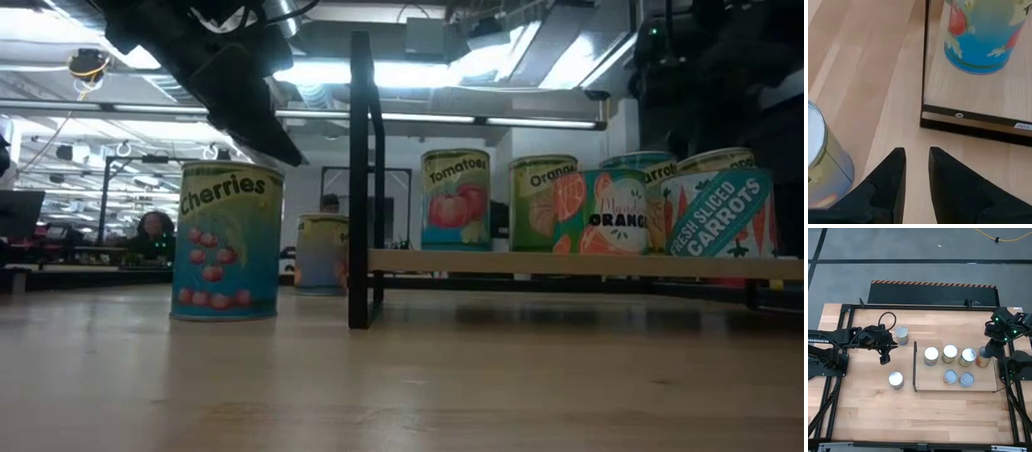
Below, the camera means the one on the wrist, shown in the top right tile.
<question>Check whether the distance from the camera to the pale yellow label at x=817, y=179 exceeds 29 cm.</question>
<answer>nope</answer>
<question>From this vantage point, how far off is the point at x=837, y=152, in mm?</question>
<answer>About 197 mm.</answer>
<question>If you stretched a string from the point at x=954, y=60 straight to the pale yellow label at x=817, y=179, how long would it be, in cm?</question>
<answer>Close to 17 cm.</answer>
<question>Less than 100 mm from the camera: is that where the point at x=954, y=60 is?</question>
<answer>nope</answer>
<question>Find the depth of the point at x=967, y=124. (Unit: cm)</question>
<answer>Approximately 26 cm.</answer>
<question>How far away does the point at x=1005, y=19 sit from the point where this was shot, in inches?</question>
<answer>Approximately 8 in.</answer>
